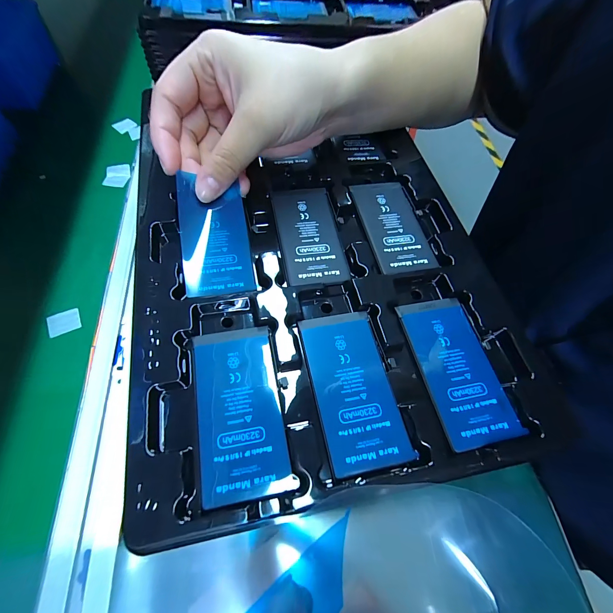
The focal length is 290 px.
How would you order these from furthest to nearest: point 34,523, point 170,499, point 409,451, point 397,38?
point 397,38 → point 34,523 → point 409,451 → point 170,499

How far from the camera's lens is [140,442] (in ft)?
0.438

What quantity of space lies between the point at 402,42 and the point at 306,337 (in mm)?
245

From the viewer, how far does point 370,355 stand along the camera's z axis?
6.84 inches

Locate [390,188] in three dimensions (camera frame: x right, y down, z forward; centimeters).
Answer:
(6.8, -9.4, 24.2)

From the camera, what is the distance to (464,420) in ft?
0.532

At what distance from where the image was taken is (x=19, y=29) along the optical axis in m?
0.363

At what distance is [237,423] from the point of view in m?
0.147

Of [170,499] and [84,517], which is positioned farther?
[84,517]

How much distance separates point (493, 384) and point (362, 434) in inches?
3.30

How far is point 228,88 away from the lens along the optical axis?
0.171 m

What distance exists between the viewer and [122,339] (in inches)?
9.52

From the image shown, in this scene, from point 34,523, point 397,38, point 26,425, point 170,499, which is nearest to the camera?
point 170,499

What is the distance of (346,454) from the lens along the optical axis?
0.483 ft

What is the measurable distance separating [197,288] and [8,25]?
1.608 ft

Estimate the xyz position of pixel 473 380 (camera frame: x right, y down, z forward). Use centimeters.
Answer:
(9.5, 4.3, 17.3)

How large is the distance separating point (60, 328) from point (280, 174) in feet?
0.726

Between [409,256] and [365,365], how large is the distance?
0.089 m

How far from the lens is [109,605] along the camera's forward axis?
16.4cm

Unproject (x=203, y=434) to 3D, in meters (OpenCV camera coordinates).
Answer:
(-0.051, 0.064, 0.144)

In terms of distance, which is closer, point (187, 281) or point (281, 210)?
point (187, 281)

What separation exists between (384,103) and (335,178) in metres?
0.062
